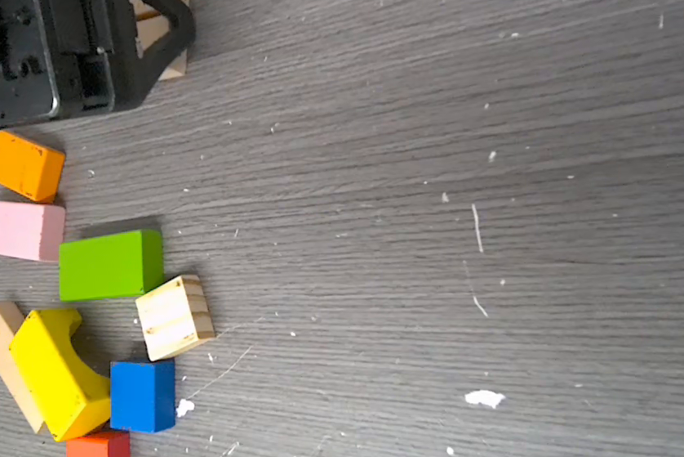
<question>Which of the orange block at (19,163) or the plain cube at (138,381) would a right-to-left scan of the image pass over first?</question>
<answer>the plain cube</answer>
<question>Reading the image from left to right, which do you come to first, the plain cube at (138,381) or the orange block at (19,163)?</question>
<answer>the orange block</answer>
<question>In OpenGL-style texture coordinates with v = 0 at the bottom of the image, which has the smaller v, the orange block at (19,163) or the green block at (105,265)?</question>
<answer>the green block</answer>
